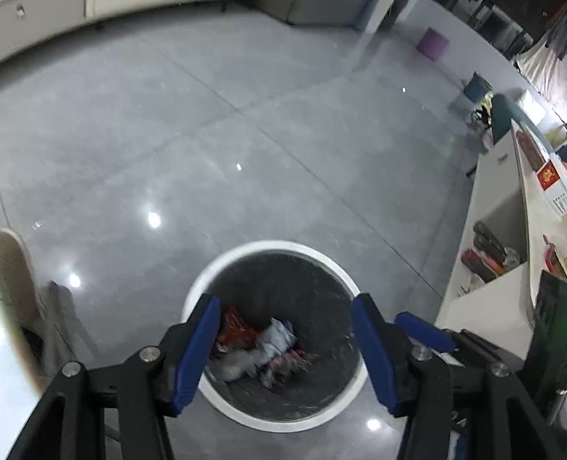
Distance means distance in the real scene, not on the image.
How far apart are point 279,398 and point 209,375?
12.0 centimetres

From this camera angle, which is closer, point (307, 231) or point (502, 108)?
point (307, 231)

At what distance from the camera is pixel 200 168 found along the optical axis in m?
0.724

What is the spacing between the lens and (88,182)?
1.943 ft

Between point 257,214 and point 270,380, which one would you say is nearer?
point 270,380

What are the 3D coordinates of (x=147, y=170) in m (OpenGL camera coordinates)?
(-0.355, 0.154, -0.667)

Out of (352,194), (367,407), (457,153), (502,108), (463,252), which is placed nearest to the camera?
(367,407)

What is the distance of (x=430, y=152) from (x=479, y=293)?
930mm

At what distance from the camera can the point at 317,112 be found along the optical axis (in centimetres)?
103.8

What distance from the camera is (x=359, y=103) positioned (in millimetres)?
1205

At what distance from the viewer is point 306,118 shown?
3.258 ft

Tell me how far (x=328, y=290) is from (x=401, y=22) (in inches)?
150.97

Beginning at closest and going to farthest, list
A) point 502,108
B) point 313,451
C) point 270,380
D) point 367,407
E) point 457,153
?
point 270,380 < point 313,451 < point 367,407 < point 457,153 < point 502,108

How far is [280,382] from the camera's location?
1.412 ft

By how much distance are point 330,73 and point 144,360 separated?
150.7 cm

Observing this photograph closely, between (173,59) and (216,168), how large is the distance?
0.640m

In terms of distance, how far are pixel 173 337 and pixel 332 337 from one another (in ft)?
1.194

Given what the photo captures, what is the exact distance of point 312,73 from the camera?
4.010 ft

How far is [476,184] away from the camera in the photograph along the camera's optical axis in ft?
3.178

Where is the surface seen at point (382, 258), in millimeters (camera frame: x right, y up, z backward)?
(283, -82, -770)

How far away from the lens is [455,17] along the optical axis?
7.390ft

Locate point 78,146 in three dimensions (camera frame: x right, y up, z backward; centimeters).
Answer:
(-59.0, 23.6, -62.8)
